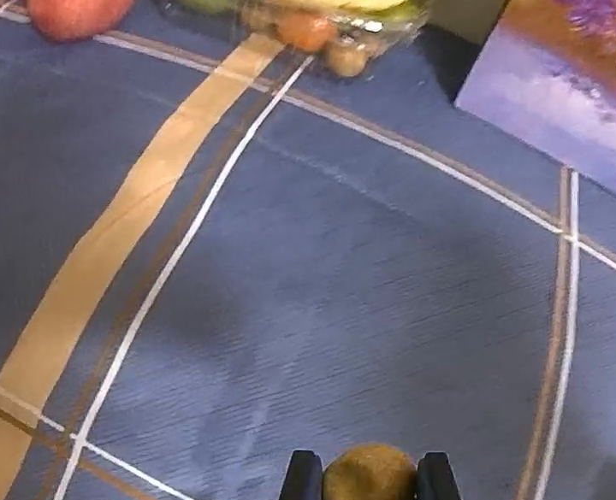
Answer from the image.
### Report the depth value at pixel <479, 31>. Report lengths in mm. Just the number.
393

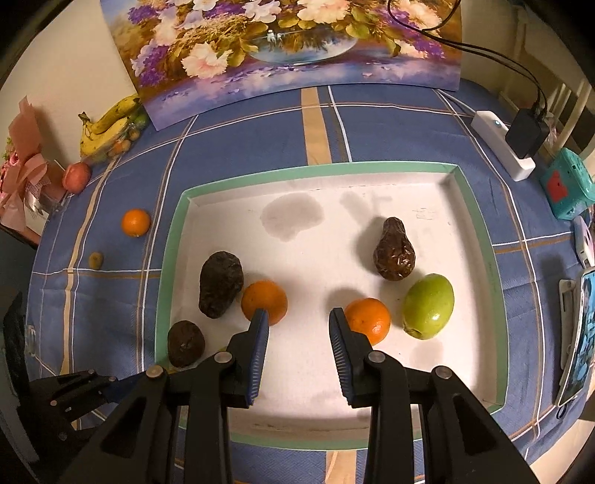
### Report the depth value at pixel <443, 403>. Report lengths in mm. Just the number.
49

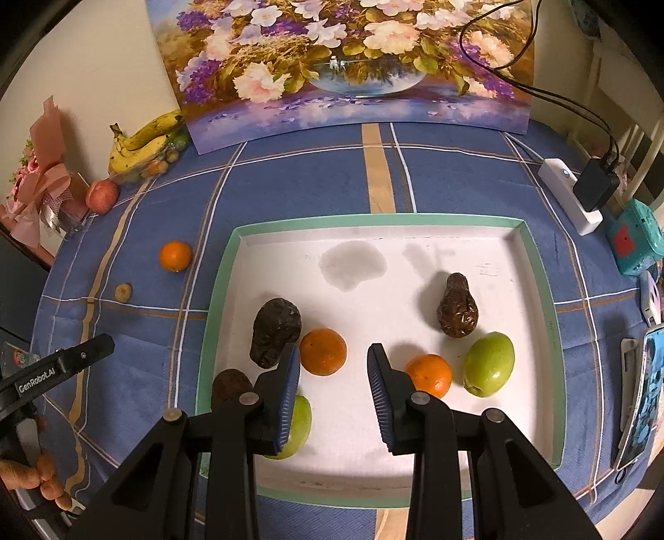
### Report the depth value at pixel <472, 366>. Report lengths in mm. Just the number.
151

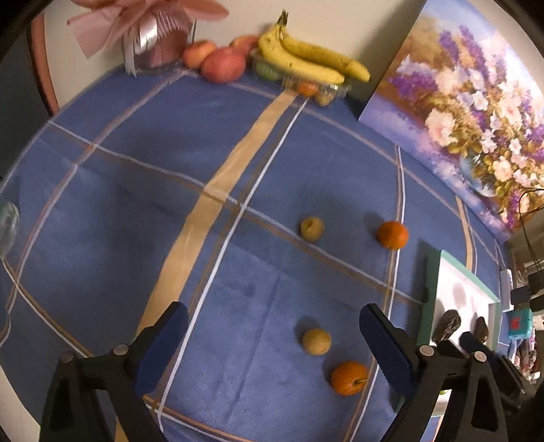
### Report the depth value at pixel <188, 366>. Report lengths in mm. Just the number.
144

